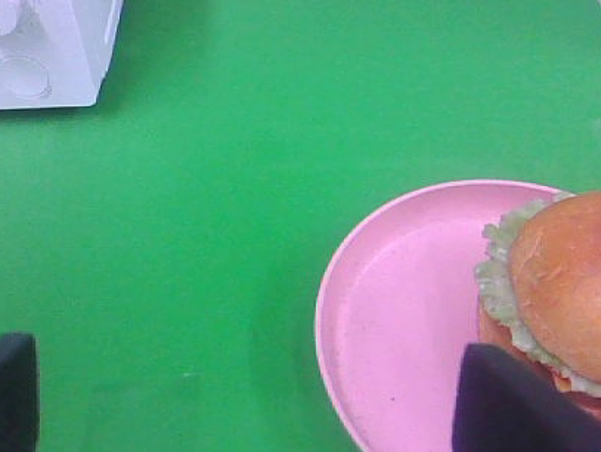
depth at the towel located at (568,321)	not in frame
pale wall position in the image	not in this picture
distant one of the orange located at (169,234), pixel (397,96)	no orange visible
